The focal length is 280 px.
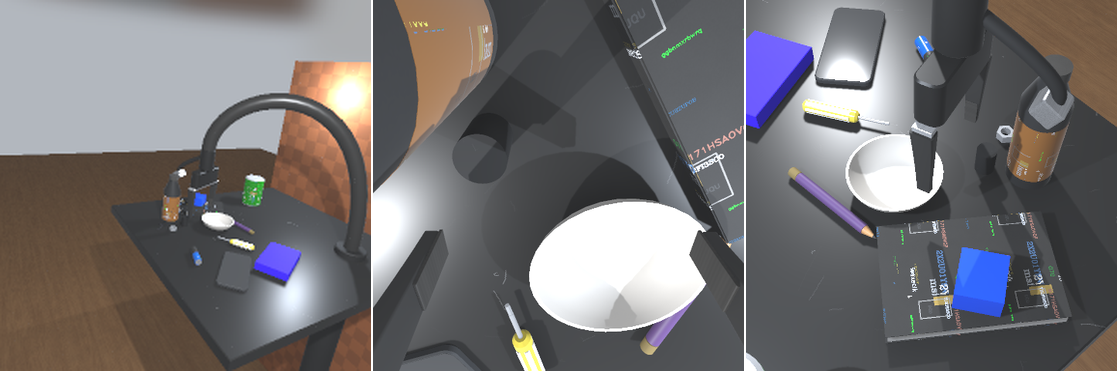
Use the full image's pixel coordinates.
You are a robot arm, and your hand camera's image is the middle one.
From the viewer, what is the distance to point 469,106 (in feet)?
0.462

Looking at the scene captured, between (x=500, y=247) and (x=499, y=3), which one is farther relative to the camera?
(x=500, y=247)

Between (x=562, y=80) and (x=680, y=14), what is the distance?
2.13 inches

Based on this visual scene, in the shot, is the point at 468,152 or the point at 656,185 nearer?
the point at 468,152

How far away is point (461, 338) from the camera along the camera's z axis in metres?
0.239

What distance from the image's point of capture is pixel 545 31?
0.414 ft

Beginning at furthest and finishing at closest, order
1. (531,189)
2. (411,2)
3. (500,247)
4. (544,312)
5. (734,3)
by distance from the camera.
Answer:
(544,312) → (500,247) → (531,189) → (734,3) → (411,2)

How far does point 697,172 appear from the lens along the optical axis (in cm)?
14.9

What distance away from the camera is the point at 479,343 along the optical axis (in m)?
0.244

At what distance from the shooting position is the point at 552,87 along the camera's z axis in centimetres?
13.8

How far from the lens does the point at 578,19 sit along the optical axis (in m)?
0.125

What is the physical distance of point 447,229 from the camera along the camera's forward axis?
0.588 ft

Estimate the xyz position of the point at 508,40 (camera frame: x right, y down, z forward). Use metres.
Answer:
(-0.023, -0.066, 0.127)

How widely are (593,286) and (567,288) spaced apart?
0.78 inches

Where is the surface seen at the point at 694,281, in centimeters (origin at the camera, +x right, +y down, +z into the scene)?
(8.5, 6.0, 18.1)

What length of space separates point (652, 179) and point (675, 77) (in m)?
0.062

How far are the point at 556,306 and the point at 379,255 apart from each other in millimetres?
125

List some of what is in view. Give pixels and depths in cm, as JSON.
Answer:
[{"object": "bottle", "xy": [376, 94], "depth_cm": 3.2}, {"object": "screwdriver", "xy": [525, 345], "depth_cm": 22.3}, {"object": "cap", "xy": [484, 149], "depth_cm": 11.9}, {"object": "bowl", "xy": [617, 266], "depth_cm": 19.8}]
